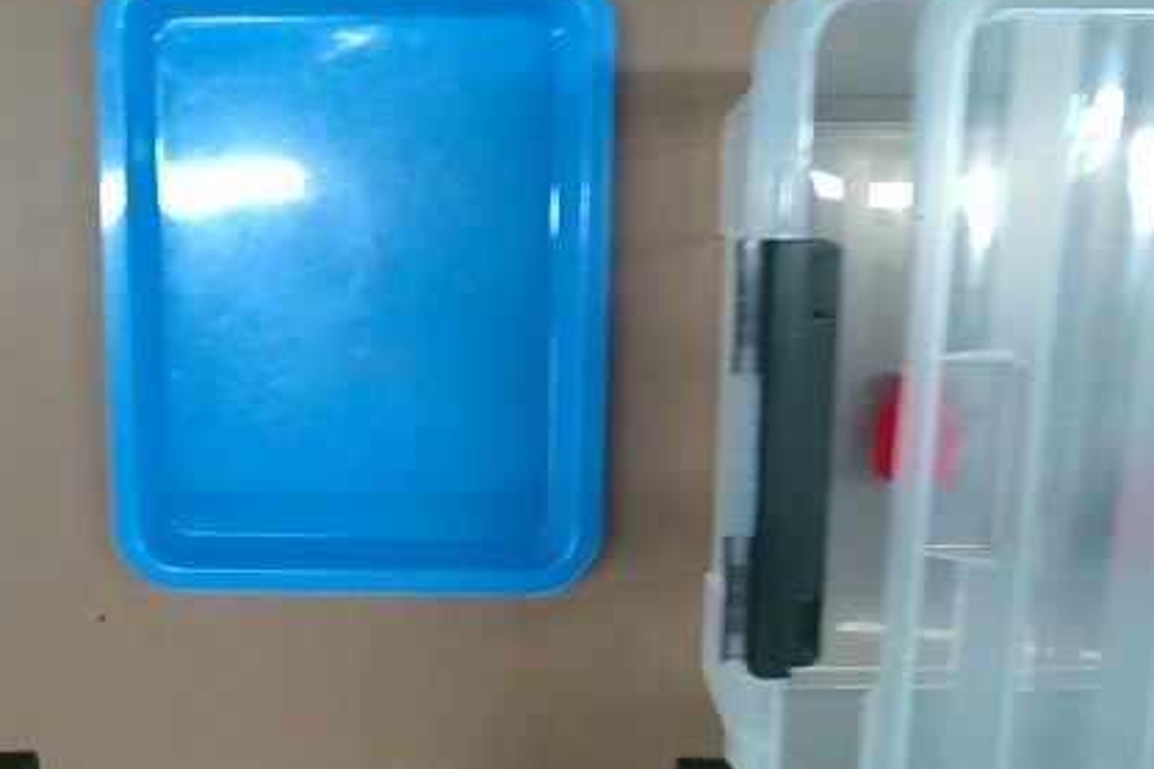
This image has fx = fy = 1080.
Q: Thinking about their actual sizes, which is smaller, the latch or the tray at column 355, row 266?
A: latch
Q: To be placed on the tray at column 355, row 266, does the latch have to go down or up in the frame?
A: up
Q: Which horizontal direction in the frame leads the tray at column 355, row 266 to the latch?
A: right
